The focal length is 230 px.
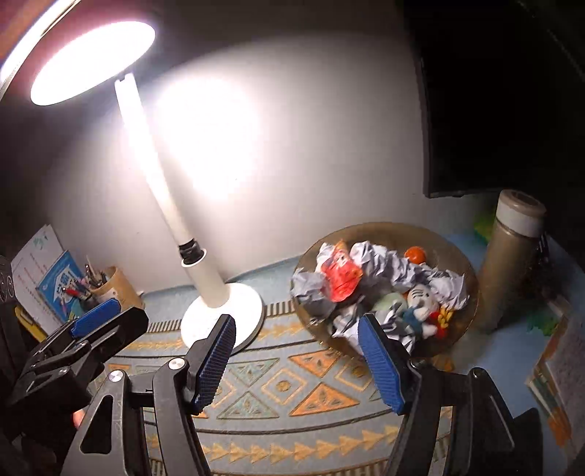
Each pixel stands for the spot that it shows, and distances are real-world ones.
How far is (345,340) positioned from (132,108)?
1.346ft

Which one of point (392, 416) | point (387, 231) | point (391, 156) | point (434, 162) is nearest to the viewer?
point (392, 416)

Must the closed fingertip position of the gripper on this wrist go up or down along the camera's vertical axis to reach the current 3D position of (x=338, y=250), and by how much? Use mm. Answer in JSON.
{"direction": "up", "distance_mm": 48}

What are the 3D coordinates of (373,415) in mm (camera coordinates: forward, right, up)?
(211, 93, -186)

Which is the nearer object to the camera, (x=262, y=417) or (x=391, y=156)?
(x=262, y=417)

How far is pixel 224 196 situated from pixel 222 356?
0.311 meters

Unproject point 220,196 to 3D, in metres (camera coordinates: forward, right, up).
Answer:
(0.352, -0.126, 0.106)

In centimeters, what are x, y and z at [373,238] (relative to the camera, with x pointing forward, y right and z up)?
(40.5, 14.5, 4.0)

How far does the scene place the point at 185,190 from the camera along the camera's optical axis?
1.109 ft

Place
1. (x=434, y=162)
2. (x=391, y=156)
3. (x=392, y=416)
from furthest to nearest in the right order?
1. (x=391, y=156)
2. (x=434, y=162)
3. (x=392, y=416)

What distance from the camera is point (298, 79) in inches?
9.87

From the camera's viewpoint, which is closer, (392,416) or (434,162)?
(392,416)

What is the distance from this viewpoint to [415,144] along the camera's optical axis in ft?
1.026

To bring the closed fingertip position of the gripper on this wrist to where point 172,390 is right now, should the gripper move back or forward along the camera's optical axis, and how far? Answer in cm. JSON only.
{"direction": "back", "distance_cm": 7.1}

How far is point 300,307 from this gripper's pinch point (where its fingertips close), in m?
0.154

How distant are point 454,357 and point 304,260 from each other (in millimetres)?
274

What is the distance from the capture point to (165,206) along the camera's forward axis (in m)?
0.274

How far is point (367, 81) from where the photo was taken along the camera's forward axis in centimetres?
25.1

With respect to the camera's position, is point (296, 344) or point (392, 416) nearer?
point (392, 416)

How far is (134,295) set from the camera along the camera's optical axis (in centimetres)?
42.0

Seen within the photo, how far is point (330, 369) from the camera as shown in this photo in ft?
0.900

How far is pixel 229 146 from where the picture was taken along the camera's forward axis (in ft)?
1.003

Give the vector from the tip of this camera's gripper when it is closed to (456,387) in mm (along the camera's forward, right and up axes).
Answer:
(-74, 56, -9)

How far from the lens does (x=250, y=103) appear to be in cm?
26.9

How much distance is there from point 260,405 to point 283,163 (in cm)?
35.2

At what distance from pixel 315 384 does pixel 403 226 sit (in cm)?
30.1

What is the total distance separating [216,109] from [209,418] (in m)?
0.444
